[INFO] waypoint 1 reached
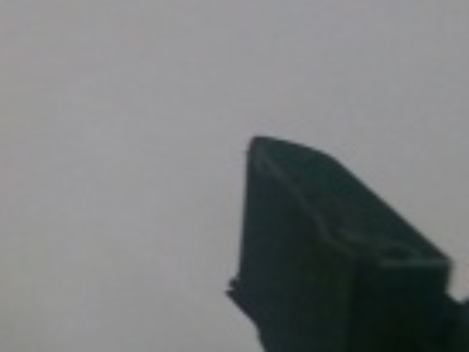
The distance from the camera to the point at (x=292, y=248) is 90 millimeters.
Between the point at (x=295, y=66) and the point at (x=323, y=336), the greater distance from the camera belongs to the point at (x=295, y=66).
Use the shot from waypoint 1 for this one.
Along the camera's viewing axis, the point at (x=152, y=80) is 261 millimeters out.
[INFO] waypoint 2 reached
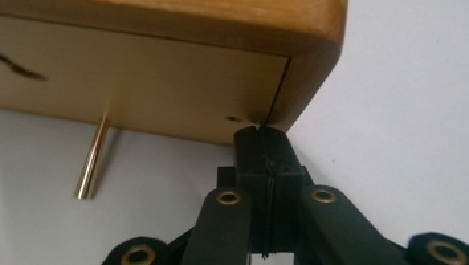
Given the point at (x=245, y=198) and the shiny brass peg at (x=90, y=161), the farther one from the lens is the shiny brass peg at (x=90, y=161).
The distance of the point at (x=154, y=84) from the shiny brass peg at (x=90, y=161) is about 90 millimeters.
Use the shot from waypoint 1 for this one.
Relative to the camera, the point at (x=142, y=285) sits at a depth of 199 millimeters.
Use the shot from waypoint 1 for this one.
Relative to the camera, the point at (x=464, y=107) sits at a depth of 289 millimeters.
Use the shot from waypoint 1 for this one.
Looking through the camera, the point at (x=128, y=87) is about 255 millimeters away.
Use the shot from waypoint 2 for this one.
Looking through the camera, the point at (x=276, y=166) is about 79 millimeters away.
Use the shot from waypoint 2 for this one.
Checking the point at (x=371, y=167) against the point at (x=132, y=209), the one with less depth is the point at (x=132, y=209).
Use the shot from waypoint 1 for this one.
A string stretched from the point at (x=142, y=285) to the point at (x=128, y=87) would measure 83 millimeters.
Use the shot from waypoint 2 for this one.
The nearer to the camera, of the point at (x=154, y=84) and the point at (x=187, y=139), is the point at (x=154, y=84).
